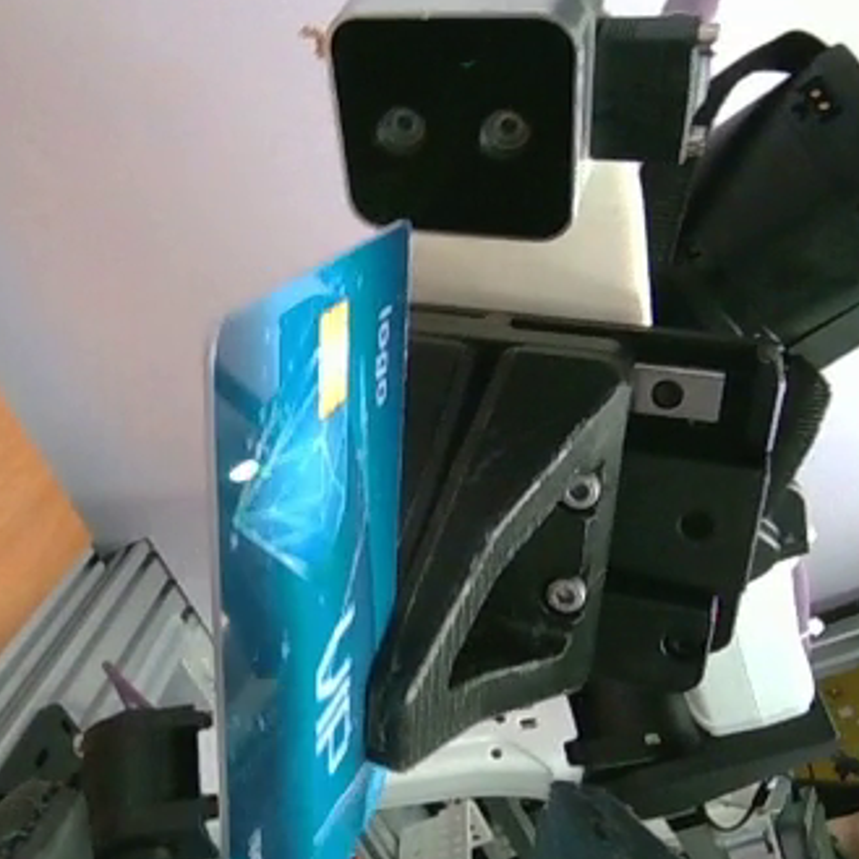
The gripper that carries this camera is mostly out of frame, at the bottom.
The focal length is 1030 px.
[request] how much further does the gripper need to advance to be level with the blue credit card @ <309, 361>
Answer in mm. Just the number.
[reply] 24
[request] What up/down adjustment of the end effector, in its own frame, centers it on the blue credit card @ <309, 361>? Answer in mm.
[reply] 38 up
